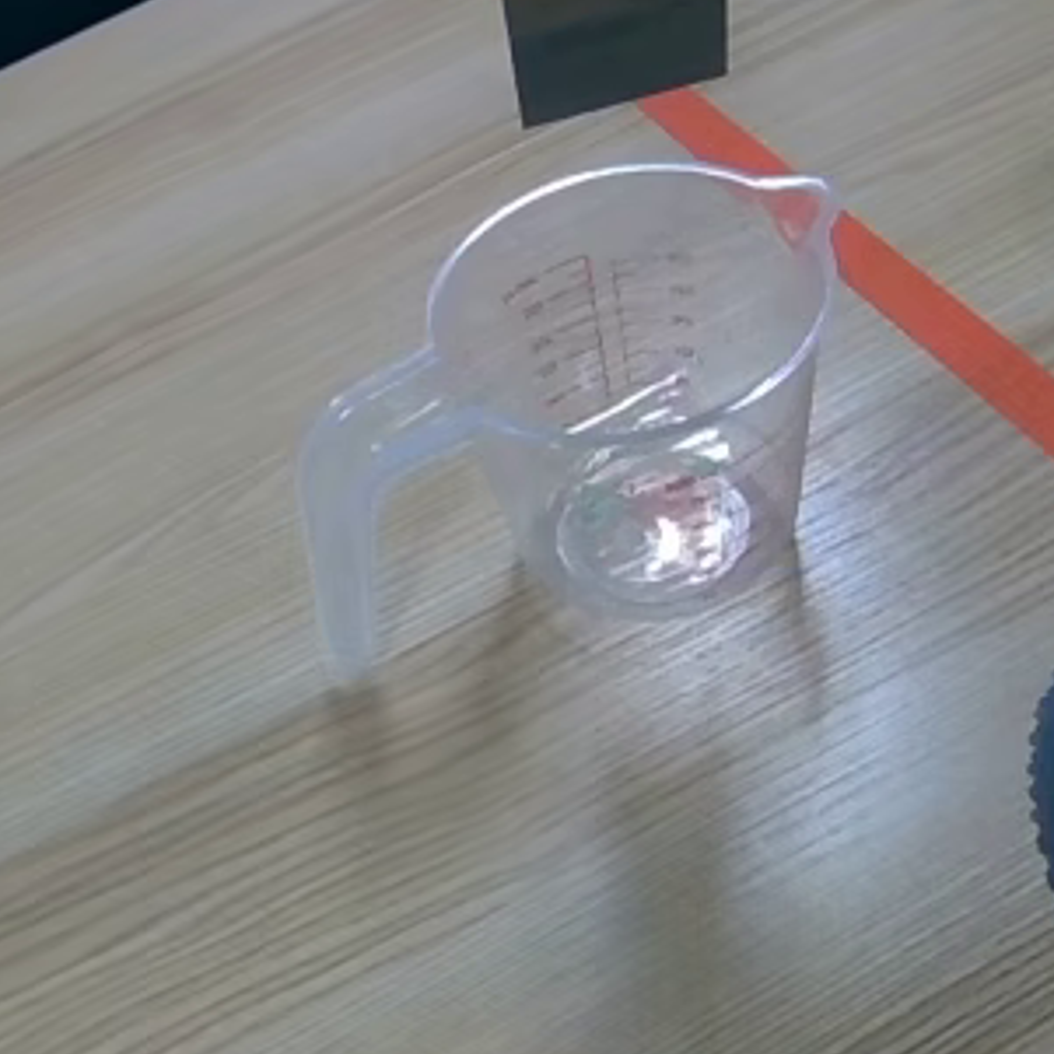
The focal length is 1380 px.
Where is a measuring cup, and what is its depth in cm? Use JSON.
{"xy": [625, 327], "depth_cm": 36.5}
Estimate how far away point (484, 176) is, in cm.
48.8
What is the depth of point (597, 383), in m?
0.38
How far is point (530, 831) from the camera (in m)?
0.33
